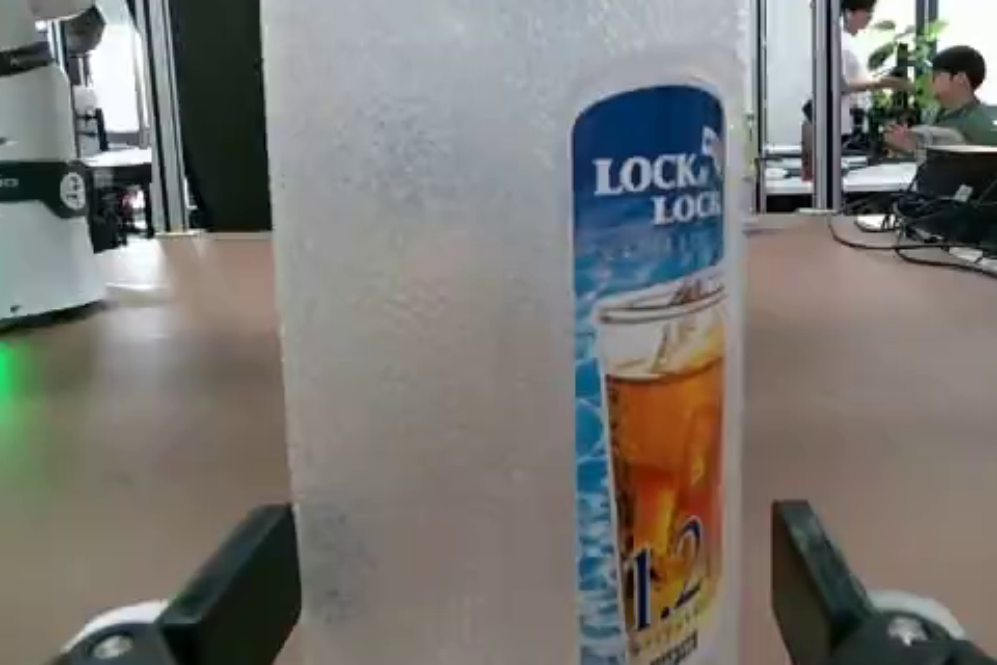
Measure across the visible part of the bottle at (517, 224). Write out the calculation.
True size ~ 8.0 cm
Edge pixels: (275, 224), (742, 224)
Apparent size = 742 - 275 = 467 px
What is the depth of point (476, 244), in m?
0.118
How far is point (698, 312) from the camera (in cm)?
13.4
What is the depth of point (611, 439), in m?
0.126
